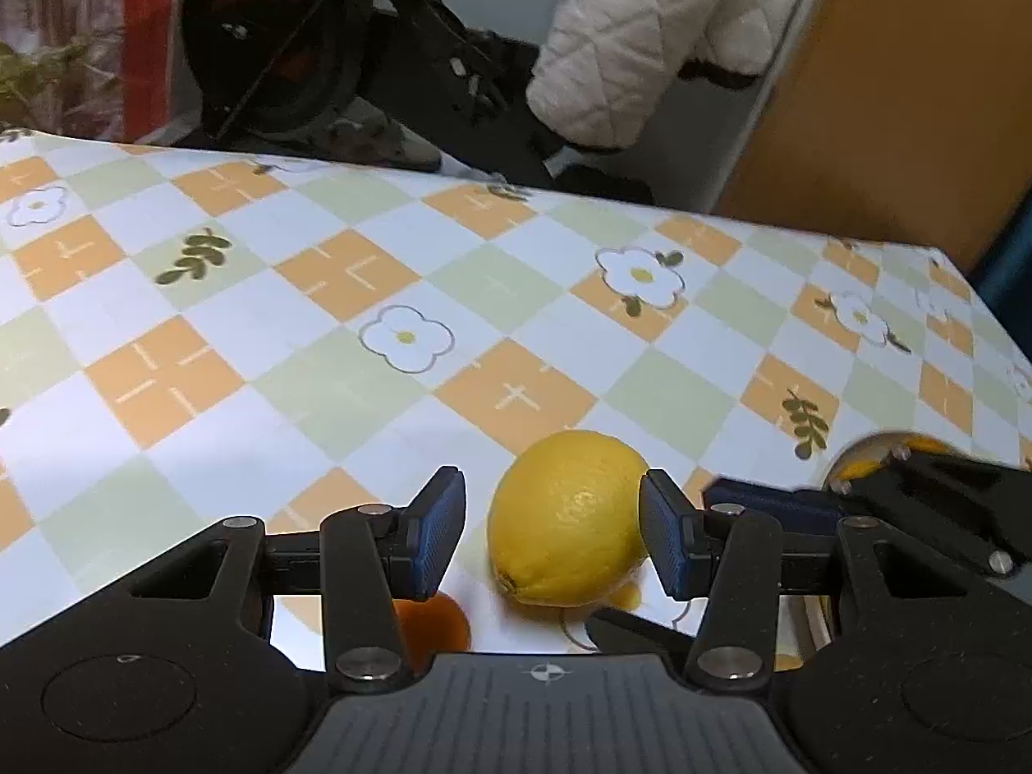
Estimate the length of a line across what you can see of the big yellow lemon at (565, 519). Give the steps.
Physical size ≈ 5.7 cm
Edges: (565, 606), (567, 431)
Size in the image = √((567 - 565)² + (606 - 431)²) = 175 px
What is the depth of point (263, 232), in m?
0.30
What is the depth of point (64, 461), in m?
0.18
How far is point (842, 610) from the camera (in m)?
0.08
